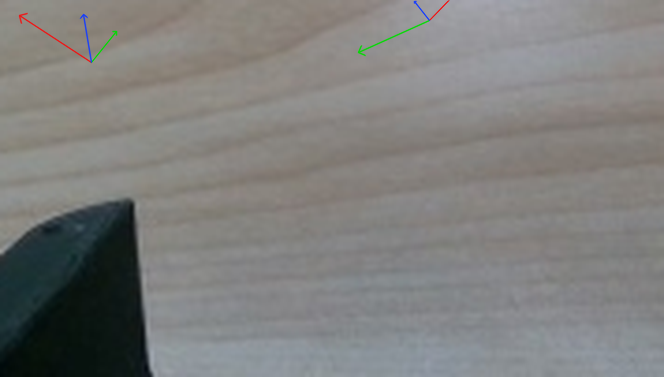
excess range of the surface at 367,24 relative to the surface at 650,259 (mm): 39
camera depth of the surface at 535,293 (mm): 136
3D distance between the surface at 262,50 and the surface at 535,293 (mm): 78
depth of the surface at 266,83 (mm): 169
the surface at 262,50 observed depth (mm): 174
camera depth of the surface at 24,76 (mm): 178
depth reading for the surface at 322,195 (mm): 152
